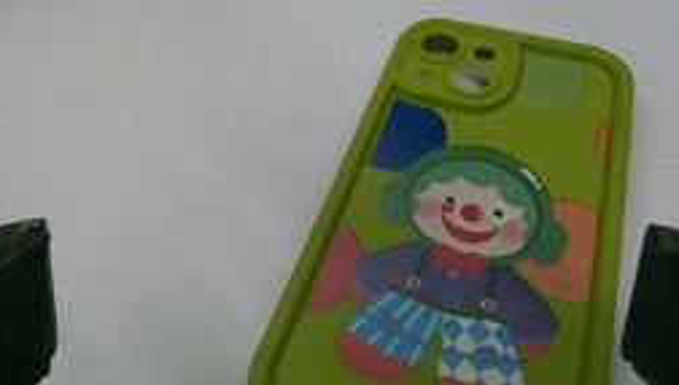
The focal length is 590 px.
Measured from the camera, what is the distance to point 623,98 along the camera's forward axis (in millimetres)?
186

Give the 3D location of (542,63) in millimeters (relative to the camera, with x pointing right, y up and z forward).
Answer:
(65, 42, 197)

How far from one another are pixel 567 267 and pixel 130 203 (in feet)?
0.408

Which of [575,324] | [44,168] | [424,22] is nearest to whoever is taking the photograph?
[575,324]

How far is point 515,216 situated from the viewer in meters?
0.160

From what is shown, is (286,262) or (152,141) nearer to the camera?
(286,262)

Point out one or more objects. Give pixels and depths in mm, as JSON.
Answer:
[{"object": "green clown case", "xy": [456, 275], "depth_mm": 149}]

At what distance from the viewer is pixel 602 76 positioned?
19.3 centimetres

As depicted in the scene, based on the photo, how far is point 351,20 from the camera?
230 millimetres

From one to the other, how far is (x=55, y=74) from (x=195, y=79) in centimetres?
5.6

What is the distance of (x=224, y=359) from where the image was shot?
0.146m

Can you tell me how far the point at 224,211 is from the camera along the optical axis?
0.174 m

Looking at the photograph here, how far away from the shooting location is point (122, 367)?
145 millimetres

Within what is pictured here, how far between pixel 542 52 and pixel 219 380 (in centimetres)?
14.5

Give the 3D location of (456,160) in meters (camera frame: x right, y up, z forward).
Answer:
(0.033, 0.009, 0.172)

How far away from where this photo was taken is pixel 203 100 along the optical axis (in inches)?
8.03

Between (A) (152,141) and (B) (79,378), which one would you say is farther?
(A) (152,141)

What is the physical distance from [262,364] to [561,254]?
0.079 m
